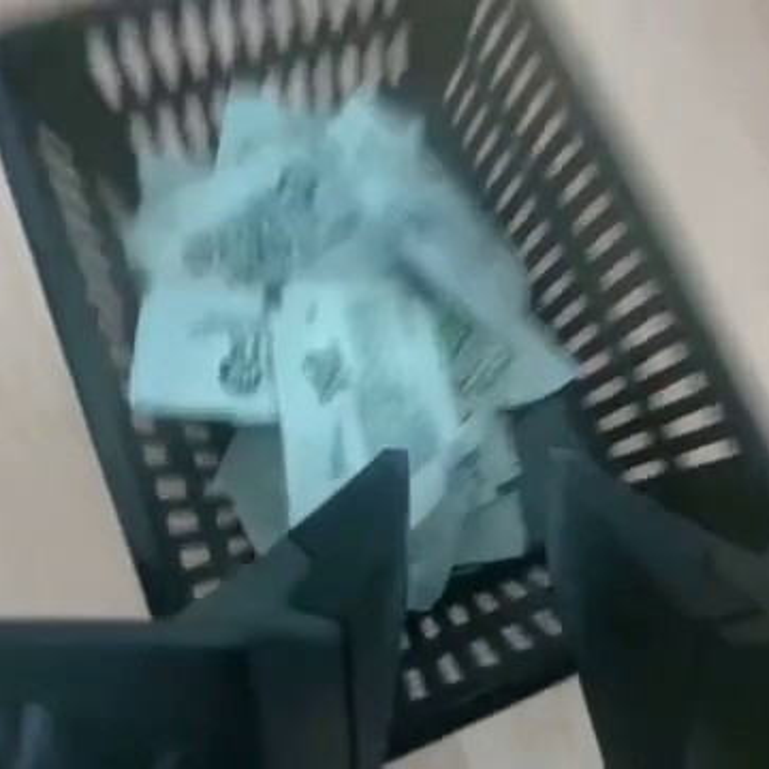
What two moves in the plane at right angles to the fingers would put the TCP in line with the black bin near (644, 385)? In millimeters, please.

41 to the right and 3 up

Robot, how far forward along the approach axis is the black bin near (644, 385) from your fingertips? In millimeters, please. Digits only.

45

